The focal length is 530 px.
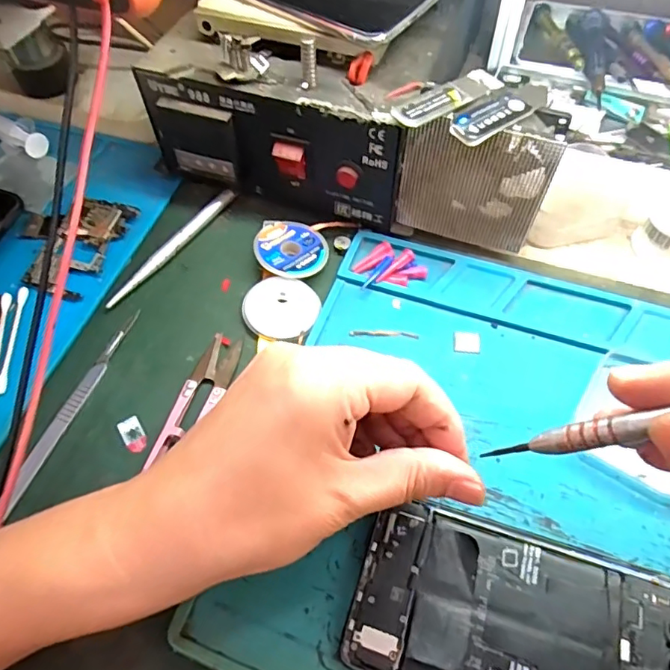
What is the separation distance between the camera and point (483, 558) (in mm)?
229

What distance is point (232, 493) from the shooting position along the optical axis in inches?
6.74

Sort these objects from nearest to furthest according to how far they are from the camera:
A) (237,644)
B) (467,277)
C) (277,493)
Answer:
1. (277,493)
2. (237,644)
3. (467,277)

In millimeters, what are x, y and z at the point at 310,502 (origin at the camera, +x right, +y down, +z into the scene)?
(-8, 57, 182)

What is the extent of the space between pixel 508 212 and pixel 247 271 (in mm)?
160

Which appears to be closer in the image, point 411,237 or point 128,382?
point 128,382

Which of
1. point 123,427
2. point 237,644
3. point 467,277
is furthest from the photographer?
point 467,277

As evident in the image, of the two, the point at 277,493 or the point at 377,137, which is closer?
the point at 277,493

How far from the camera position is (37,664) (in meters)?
0.22

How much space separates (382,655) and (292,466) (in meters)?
0.10

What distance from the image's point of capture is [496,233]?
1.058 ft

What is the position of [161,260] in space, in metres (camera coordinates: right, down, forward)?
(-0.109, -0.047, 0.333)

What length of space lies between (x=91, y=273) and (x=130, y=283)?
0.02 m

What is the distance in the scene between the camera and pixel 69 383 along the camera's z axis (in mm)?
291

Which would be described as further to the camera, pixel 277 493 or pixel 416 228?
pixel 416 228

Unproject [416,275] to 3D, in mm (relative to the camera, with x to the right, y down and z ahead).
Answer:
(49, -36, 320)

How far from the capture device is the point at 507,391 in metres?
0.28

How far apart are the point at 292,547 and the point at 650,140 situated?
37.6cm

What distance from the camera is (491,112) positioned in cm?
26.6

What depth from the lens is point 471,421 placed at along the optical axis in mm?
275

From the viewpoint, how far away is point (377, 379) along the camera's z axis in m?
0.19

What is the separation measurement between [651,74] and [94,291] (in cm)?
43.7

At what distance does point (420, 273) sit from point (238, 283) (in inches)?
4.39
